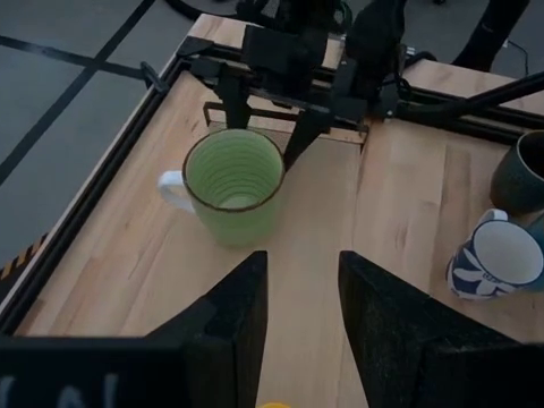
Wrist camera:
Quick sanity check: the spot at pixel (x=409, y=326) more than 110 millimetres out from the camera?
no
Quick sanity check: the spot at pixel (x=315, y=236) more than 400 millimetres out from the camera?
yes
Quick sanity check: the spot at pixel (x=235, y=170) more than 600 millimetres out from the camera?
no
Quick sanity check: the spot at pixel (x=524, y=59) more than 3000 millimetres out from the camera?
no
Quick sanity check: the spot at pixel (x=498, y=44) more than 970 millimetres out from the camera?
yes
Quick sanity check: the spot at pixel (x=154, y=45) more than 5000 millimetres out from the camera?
no
